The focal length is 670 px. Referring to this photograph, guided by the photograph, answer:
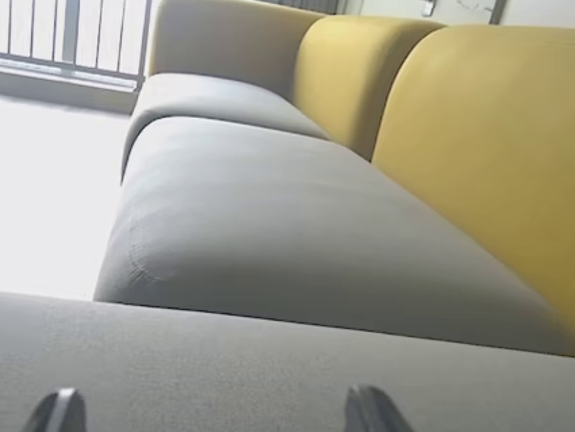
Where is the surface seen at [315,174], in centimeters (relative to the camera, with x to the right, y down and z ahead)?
(4.8, -7.2, 120.7)

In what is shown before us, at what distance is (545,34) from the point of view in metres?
1.203

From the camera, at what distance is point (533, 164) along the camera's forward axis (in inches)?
41.30

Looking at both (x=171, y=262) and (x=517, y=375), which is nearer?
(x=517, y=375)

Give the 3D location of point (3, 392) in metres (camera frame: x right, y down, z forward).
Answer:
(-0.170, 0.104, 0.371)

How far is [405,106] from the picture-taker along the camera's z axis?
5.237 ft

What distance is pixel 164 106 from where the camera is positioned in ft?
6.091

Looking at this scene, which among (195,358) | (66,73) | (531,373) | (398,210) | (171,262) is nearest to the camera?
(195,358)

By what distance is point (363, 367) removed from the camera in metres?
0.484

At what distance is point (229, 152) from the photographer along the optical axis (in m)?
1.255

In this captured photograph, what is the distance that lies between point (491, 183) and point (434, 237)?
9.22 inches

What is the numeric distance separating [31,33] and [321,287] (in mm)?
3505

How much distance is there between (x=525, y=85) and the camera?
1.137m

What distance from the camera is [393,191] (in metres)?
1.203

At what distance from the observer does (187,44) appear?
2.844m

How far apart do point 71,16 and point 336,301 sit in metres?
3.460

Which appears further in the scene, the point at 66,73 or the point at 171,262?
the point at 66,73

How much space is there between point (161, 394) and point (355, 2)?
3170 millimetres

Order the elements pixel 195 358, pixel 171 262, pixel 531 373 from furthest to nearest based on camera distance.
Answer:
1. pixel 171 262
2. pixel 531 373
3. pixel 195 358

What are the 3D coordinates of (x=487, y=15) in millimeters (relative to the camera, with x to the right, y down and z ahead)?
(552, -553, 2008)

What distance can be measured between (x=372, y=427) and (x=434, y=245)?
2.851ft

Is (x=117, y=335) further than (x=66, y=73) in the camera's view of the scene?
No

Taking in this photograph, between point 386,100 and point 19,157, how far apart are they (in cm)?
136.7
